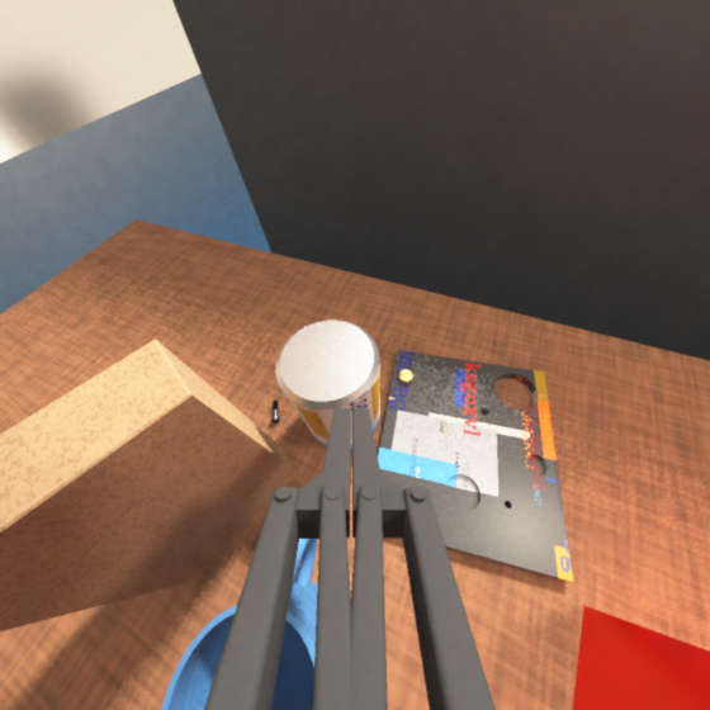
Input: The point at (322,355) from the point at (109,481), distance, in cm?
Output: 12
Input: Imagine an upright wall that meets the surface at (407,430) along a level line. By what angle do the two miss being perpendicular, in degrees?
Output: 0
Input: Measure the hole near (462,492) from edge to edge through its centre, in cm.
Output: 3
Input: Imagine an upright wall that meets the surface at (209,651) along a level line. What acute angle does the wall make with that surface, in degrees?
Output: 0
